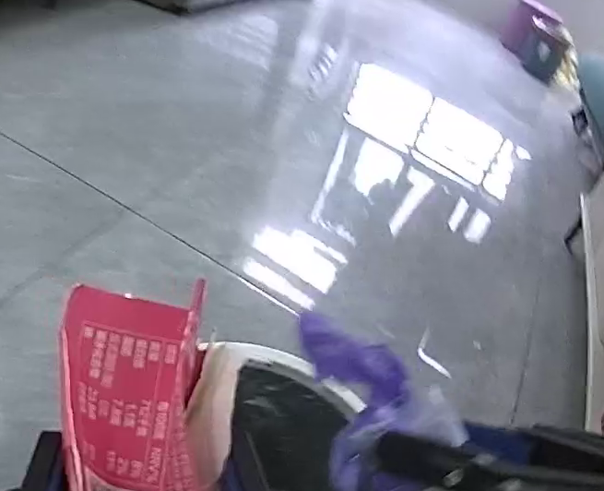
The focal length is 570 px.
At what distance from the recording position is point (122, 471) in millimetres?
111

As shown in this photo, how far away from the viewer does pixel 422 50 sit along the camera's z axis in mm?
2522

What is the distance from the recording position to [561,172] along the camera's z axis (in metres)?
2.007

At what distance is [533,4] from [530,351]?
2710 mm

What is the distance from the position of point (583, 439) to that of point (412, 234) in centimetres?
105.1

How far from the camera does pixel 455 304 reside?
1137mm

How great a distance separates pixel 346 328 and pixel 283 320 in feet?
0.379

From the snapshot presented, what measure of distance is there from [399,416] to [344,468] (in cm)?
3.3

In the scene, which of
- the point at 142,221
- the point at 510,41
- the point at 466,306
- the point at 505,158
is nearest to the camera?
the point at 142,221

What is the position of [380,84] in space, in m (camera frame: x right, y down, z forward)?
(0.297, -0.563, 1.948)

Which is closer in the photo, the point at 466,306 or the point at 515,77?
the point at 466,306

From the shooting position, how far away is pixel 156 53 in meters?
1.580

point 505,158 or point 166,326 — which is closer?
point 166,326

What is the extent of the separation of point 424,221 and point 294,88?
2.010ft

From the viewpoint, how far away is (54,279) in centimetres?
83.5

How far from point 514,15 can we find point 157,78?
2.619 m

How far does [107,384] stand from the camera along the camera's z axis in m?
0.120

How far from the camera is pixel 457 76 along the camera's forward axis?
240.9cm

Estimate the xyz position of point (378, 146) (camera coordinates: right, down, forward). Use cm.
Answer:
(22.0, -27.2, 155.4)

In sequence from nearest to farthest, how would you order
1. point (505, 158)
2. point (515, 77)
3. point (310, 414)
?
point (310, 414)
point (505, 158)
point (515, 77)

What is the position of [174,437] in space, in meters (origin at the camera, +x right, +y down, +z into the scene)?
(-0.027, 0.043, 0.118)

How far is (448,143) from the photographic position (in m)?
1.759

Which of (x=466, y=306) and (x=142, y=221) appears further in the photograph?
(x=466, y=306)
